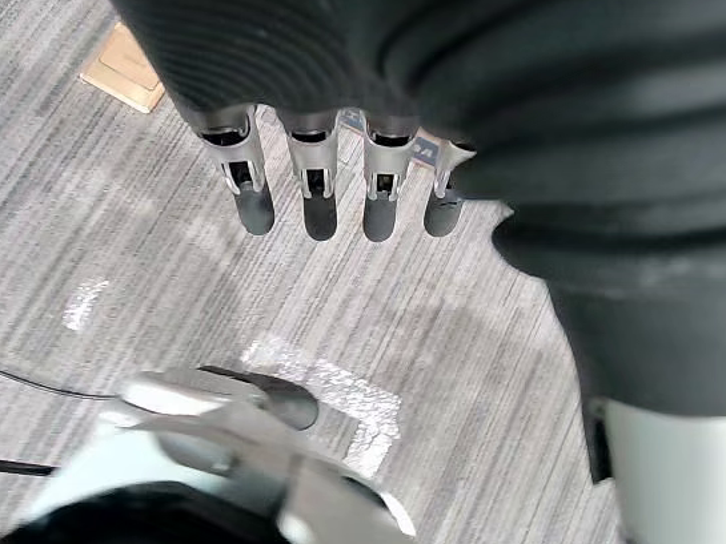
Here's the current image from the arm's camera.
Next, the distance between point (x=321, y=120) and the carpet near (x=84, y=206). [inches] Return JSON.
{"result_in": 21.7}
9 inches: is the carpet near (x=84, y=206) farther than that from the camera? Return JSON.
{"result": true}
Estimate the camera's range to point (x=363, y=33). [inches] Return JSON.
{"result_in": 2.5}
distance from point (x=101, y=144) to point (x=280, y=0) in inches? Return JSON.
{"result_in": 24.6}
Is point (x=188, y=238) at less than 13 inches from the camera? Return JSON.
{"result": false}
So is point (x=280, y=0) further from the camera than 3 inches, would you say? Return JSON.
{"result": false}
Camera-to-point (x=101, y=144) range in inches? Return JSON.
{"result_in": 22.3}
